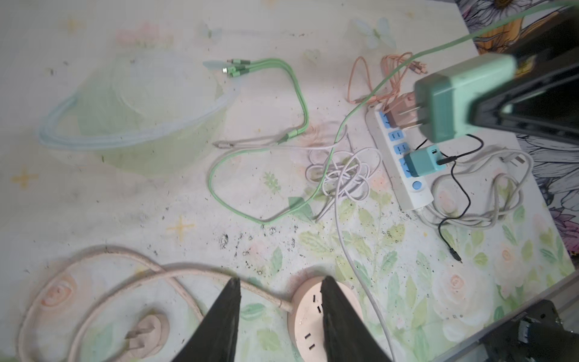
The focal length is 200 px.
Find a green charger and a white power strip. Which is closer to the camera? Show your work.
Green charger: at (447, 91), depth: about 12.6 cm
White power strip: at (411, 187), depth: about 35.5 cm
Compare the depths: 12.6 < 35.5
Answer: green charger
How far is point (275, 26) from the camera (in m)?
0.40
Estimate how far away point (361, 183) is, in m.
0.36
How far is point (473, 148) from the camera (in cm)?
46.3
